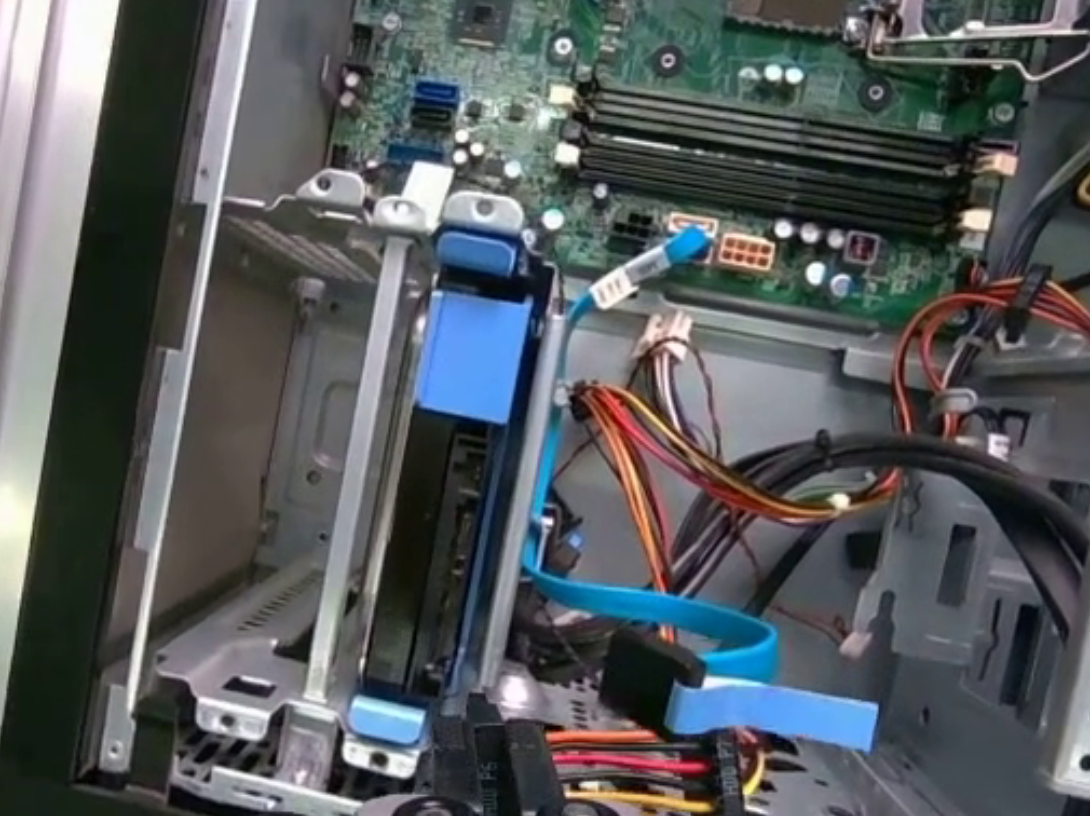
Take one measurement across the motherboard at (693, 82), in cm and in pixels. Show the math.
Physical size ≈ 24.3 cm
Edge pixels: (355, 26), (1010, 135)
Apparent size = sqrt((1010 - 355)^2 + (135 - 26)^2) = 664 px
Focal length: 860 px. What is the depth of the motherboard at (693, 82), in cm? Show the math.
Depth = focal length * physical size / apparent size = 860 * 24.3 / 664 = 31.5 cm
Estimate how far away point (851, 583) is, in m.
0.332
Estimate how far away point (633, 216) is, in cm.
31.1
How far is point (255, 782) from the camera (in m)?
0.187
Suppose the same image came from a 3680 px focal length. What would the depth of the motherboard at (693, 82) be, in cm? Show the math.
Depth = focal length * physical size / apparent size = 3680 * 24.3 / 664 = 134.7 cm
